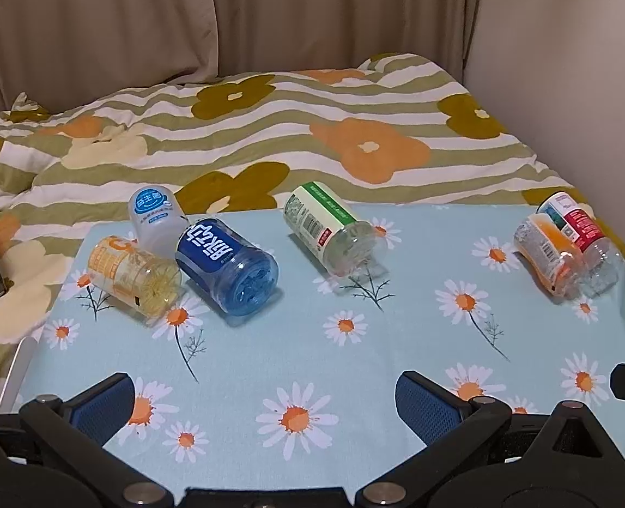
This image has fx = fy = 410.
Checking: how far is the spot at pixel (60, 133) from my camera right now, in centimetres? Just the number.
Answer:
93.9
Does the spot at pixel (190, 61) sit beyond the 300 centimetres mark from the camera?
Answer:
No
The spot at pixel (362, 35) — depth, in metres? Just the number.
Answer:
1.438
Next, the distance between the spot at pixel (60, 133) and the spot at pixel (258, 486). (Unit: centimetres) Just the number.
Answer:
107.5
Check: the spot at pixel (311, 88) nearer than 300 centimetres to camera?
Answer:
Yes
